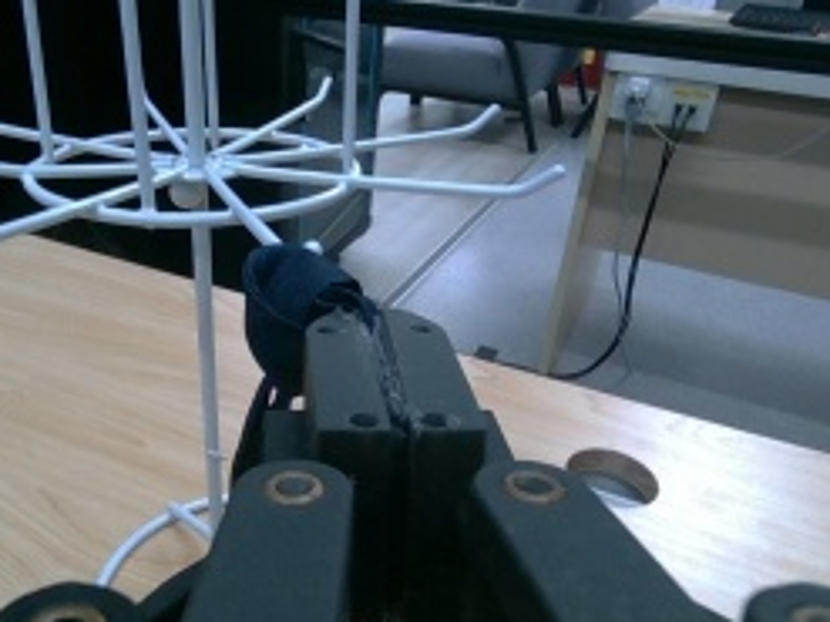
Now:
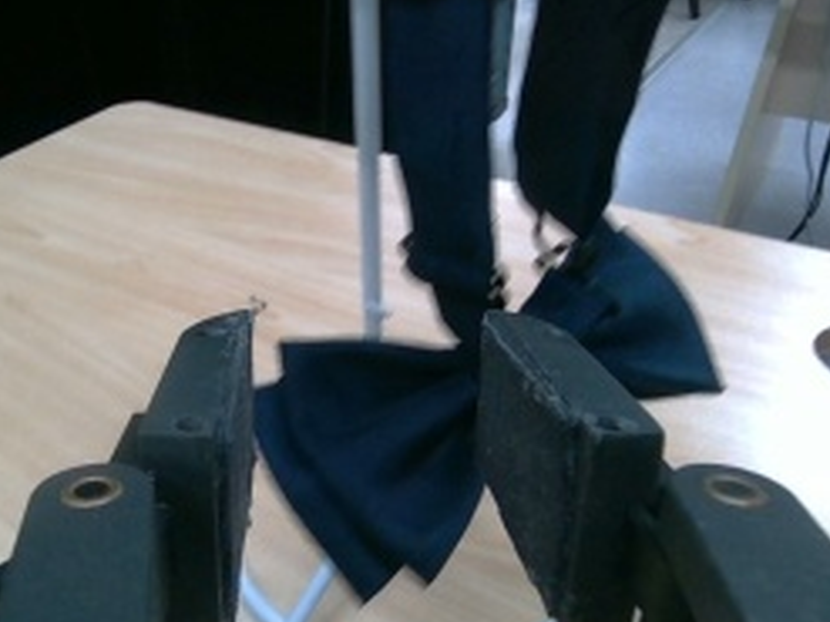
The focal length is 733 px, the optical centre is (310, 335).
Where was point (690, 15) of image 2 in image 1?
[528, 149]
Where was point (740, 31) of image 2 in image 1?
[569, 166]
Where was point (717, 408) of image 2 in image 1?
hidden
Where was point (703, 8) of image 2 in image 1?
[539, 144]
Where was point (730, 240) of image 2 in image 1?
[514, 377]
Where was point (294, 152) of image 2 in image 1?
[164, 290]
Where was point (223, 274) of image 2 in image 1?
[97, 403]
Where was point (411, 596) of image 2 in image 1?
out of view
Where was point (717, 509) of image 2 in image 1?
on the gripper
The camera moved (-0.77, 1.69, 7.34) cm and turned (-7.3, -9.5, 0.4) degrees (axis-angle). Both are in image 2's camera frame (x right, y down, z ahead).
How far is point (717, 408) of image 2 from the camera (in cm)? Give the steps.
In image 1: hidden, so can't triangulate
Depth by eye ≈ 29.5 cm
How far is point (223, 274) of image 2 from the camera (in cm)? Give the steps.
In image 1: (97, 403)
Lens distortion: small
Corrected for the turn = (97, 403) rotated by (7.3, 9.5, -0.4) degrees = (225, 310)
Parallax in y = 310 − 274 = 36 px
Pixels from centre = 310 − 335 = -25 px
Depth = (focal length × move down − pixels from centre × move ahead) / parallax = (733 × 1.69 − (-25) × 7.34) / 36 = (1238.77 − (-183.5)) / 36 = 1422.27 / 36 = 39.5 cm
